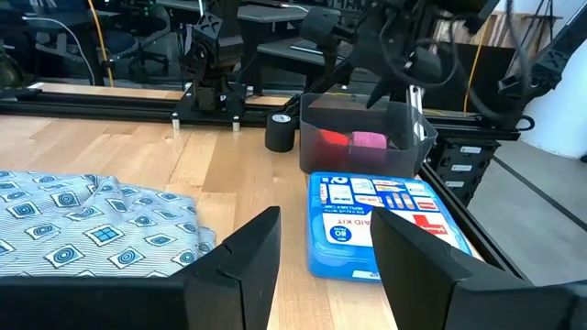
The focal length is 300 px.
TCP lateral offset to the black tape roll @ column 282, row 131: Left: 1.3 in.
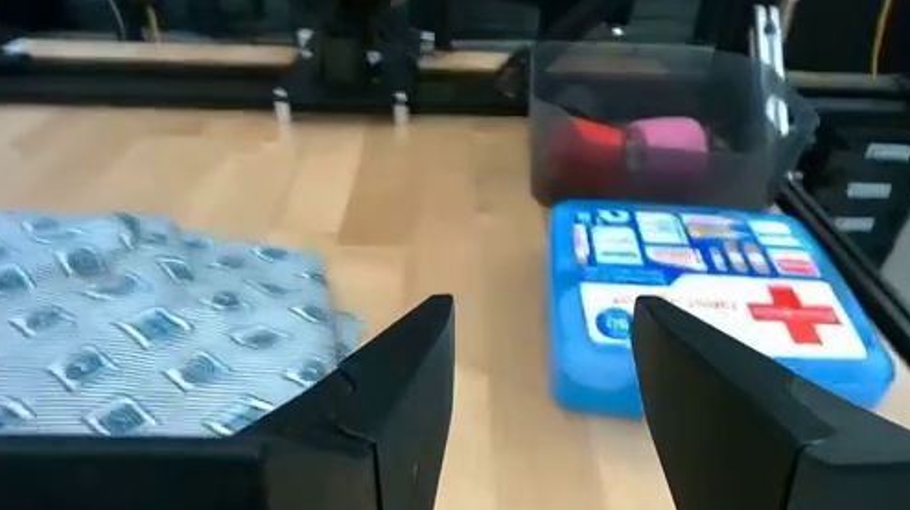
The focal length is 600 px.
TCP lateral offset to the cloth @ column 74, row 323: Left: 6.9 in.
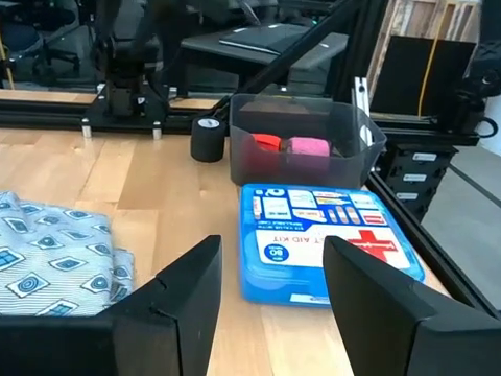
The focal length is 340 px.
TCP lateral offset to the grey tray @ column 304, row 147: Right: 2.9 in.
